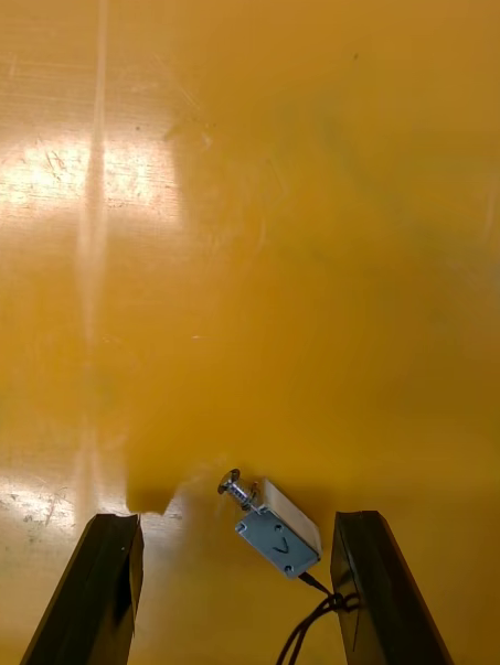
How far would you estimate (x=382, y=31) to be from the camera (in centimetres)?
8.7

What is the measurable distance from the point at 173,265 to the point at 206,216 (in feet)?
0.04

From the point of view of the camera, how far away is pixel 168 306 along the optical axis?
101mm

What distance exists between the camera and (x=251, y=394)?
10.6 centimetres

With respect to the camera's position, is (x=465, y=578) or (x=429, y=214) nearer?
(x=429, y=214)

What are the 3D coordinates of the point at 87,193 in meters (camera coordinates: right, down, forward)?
(-0.036, -0.031, 0.095)

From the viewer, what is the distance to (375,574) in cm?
8.2

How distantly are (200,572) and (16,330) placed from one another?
8.0cm

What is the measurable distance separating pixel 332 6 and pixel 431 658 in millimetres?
118

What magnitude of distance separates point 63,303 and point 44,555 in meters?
0.07

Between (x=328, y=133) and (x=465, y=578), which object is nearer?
(x=328, y=133)

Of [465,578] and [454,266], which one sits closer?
[454,266]

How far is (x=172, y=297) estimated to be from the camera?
0.330 ft

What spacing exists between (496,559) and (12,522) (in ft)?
0.43

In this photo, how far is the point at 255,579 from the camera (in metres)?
0.12

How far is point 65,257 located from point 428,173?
0.274ft

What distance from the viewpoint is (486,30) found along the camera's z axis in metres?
0.09

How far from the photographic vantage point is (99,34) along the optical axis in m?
0.09

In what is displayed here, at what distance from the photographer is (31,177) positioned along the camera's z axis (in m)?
0.09

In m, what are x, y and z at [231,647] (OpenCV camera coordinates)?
(-0.005, 0.091, 0.125)

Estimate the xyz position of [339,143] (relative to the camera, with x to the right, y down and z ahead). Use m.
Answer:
(0.019, -0.041, 0.093)
